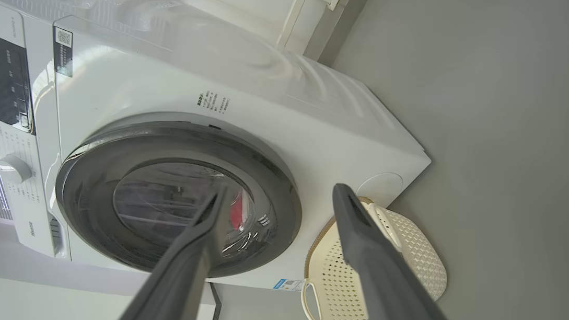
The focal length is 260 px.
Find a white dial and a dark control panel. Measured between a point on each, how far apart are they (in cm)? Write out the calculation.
White dial: at (15, 169), depth ≈ 45.3 cm
Dark control panel: at (5, 82), depth ≈ 37.0 cm
Offset in the image plane ≈ 14.7 cm
Depth offset = 45.3 − 37.0 = 8.3 cm
Distance = √(offset in the image plane² + depth offset²) = √(14.7² + 8.3²) = 16.9 cm
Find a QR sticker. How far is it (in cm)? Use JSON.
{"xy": [64, 50], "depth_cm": 34.6}
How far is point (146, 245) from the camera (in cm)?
61.8
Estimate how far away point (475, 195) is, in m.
0.463
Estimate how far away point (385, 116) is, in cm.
64.7
